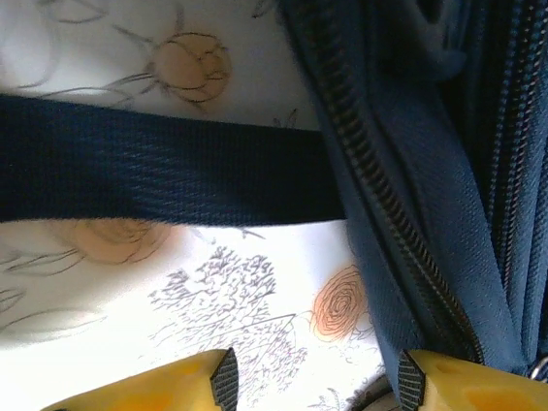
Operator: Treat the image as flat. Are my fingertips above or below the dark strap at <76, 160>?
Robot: below
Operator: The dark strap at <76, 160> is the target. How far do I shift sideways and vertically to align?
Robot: left by 2.1 inches; up by 2.0 inches
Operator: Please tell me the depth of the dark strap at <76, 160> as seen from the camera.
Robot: 3.2 inches
